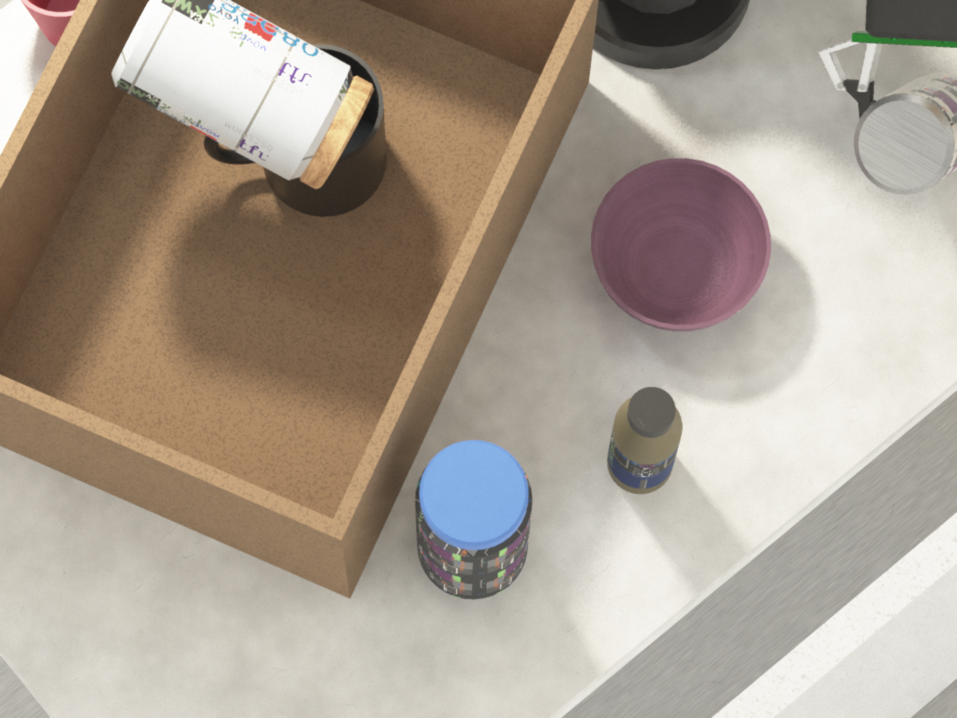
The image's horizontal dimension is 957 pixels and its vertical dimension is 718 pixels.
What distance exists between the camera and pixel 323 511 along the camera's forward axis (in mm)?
2071

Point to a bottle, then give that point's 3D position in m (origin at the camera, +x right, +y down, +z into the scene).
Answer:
(644, 441), at (0.105, 0.052, 1.976)

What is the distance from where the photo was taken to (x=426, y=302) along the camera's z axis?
2.11 m

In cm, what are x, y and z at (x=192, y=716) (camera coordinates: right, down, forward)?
(-18.7, 23.3, 203.5)

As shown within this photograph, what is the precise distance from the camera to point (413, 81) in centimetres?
215.9

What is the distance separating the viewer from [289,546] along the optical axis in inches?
78.07

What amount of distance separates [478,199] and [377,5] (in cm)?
15.8

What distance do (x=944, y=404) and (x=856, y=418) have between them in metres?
0.72

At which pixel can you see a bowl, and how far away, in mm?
(680,244), 2125 mm

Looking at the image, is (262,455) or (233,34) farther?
(262,455)

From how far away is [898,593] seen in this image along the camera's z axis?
1600 millimetres

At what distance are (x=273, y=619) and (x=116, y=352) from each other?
21.3 centimetres

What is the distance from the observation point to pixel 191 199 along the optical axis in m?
2.13

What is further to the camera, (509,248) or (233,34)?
(509,248)

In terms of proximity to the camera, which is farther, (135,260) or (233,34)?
(135,260)

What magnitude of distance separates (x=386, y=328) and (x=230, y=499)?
9.18 inches

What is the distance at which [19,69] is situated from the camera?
216.2 centimetres

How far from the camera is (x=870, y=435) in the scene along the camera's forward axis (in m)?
2.09

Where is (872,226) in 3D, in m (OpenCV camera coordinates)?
(0.270, -0.091, 2.134)
